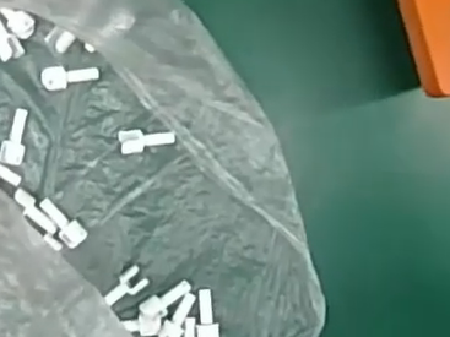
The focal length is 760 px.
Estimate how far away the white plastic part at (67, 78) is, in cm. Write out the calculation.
Endpoints: (40, 80), (100, 73)
Physical size ≈ 2.5 cm
Size in the image = √((100 - 40)² + (80 - 73)²) = 60 px
Depth = focal length × physical size / size in the image = 760 × 2.5 / 60 = 31.7 cm
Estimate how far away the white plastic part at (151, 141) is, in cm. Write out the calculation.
Endpoints: (118, 142), (175, 140)
Physical size ≈ 2.4 cm
Size in the image = √((175 - 118)² + (142 - 140)²) = 57 px
Depth = focal length × physical size / size in the image = 760 × 2.4 / 57 = 32.0 cm
